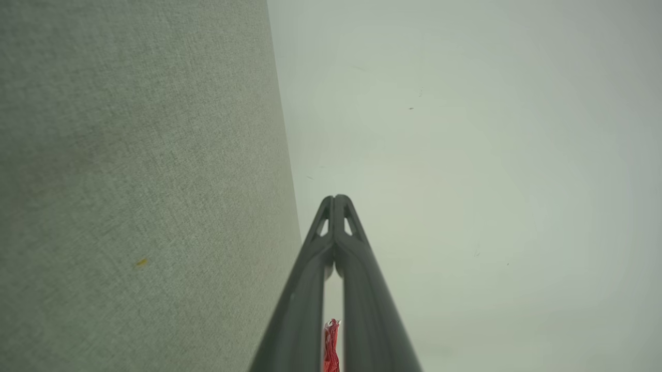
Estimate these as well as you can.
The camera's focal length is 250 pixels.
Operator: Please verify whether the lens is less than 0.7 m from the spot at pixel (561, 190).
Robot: Yes
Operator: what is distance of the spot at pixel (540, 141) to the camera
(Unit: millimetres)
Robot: Roughly 431 mm.
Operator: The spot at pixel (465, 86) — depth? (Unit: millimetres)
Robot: Approximately 402 mm.
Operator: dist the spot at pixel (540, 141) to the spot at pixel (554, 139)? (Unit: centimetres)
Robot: My estimate is 2.7 cm.
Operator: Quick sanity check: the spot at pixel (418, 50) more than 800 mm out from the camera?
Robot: No
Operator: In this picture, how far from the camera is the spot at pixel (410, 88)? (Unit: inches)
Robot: Depth: 16.0 in.
